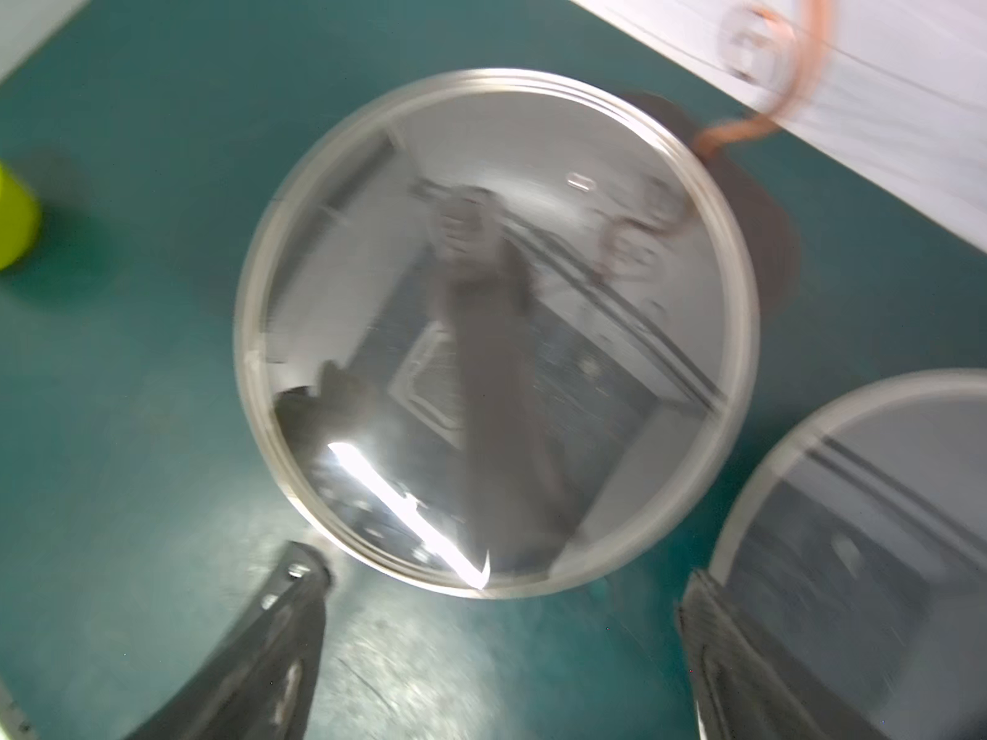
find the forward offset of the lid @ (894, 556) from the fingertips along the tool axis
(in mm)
134
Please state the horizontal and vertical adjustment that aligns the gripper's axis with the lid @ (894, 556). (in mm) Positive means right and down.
(268, 143)
